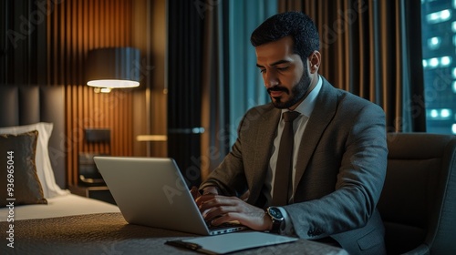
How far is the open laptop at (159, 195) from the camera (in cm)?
125.7
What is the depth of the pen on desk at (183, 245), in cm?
105.2
